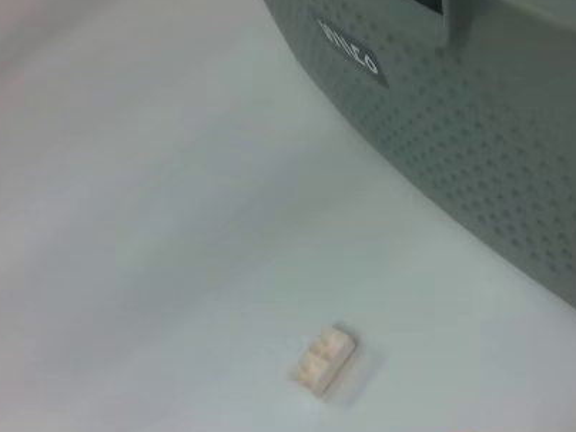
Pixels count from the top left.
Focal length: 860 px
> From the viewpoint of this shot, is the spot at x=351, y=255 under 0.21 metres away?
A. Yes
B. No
B
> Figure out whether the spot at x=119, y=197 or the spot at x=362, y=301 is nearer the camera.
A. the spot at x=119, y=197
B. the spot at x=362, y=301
B
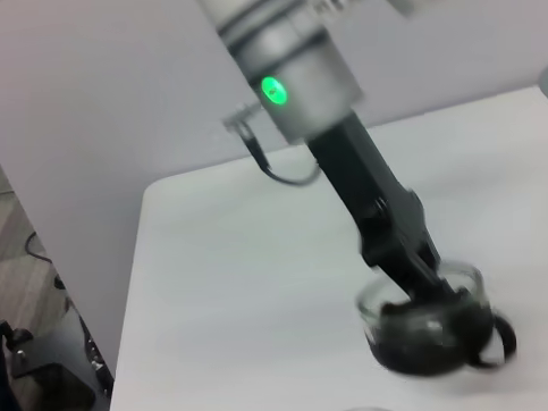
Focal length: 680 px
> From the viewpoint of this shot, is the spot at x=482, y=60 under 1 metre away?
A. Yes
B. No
A
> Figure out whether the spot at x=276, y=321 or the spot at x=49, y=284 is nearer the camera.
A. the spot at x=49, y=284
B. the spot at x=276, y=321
B
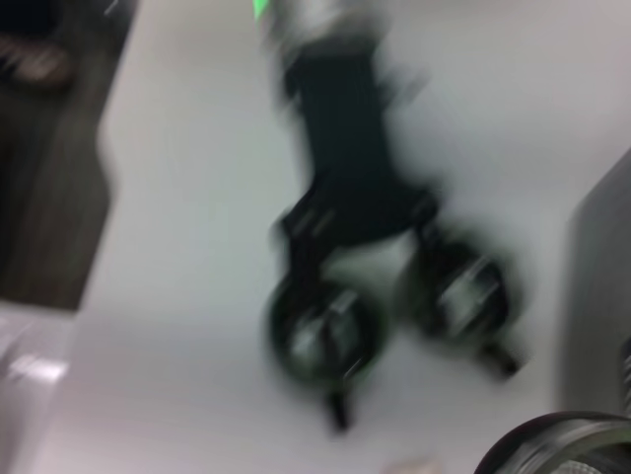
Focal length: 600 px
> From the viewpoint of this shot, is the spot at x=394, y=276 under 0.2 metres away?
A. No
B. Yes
A
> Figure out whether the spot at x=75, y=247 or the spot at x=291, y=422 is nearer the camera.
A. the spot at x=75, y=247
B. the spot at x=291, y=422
B
